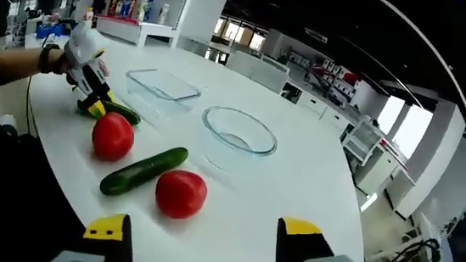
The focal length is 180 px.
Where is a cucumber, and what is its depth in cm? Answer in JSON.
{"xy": [143, 170], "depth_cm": 23.6}
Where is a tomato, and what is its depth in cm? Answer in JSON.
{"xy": [181, 189], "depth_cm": 20.4}
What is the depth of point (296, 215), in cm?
28.9
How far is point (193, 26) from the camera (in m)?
2.745
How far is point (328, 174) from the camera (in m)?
0.462
